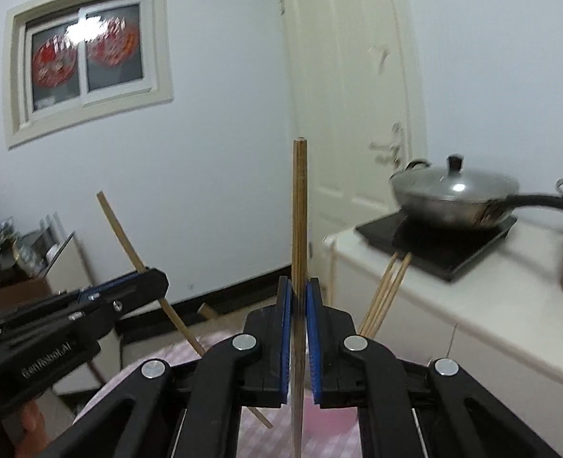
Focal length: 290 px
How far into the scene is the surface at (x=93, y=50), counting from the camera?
~1.20 m.
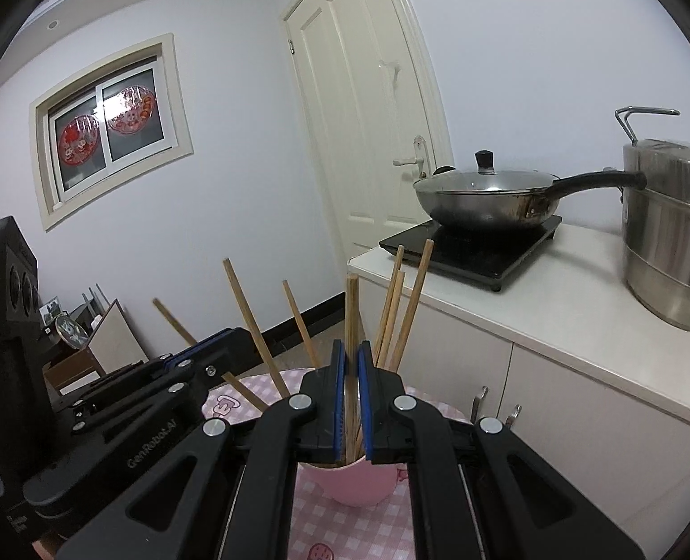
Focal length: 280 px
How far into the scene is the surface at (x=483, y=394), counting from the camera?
~0.38 m.
